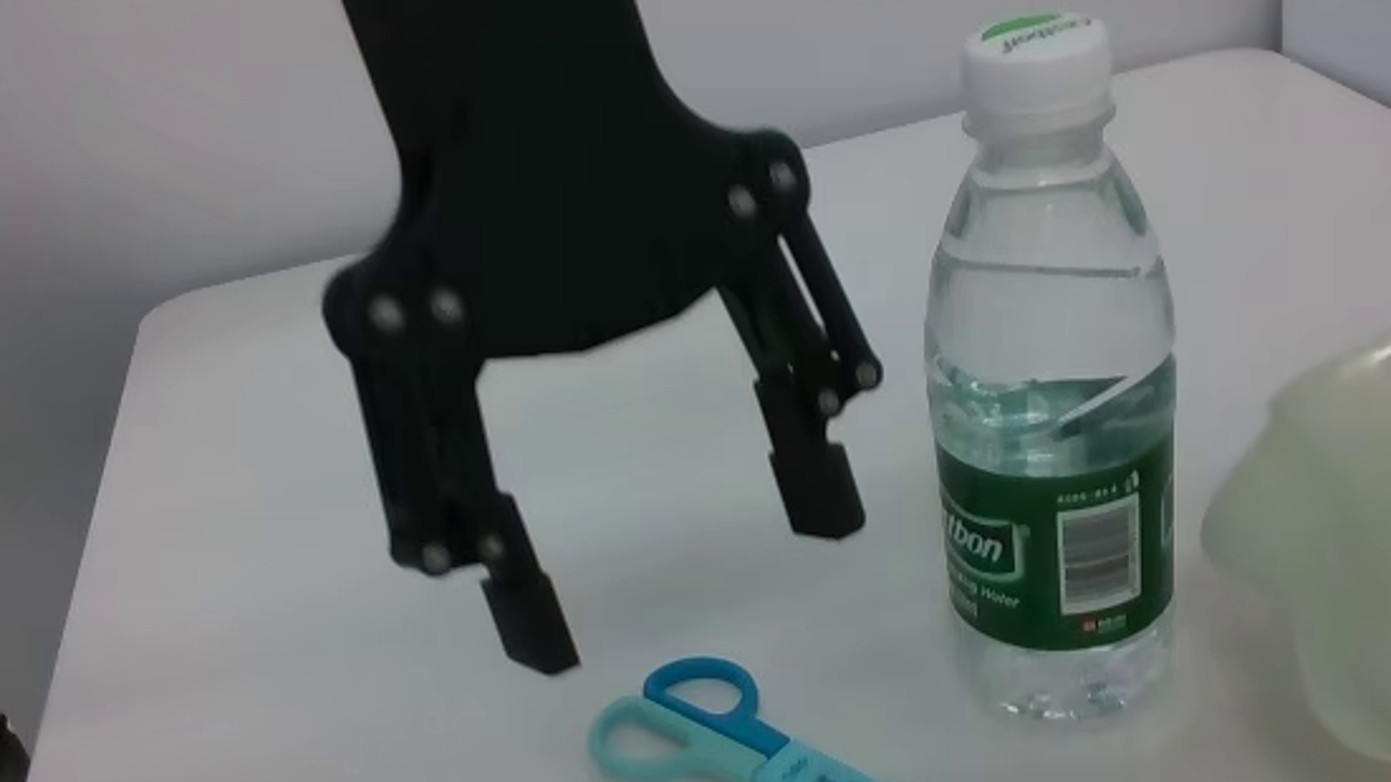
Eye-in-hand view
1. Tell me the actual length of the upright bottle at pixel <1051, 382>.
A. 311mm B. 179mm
B
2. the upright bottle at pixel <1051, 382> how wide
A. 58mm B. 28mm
A
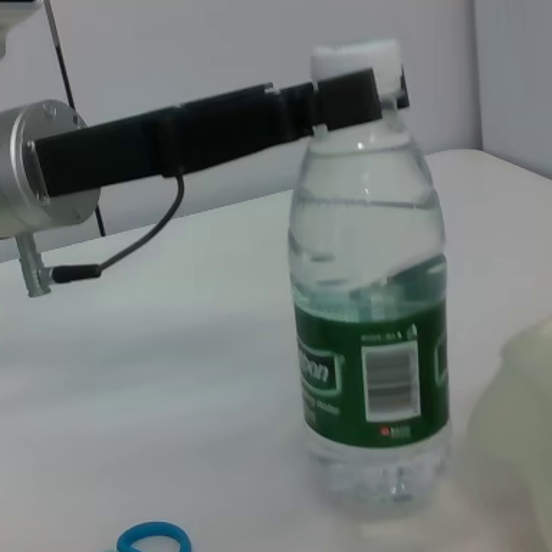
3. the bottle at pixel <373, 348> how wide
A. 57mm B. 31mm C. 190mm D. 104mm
A
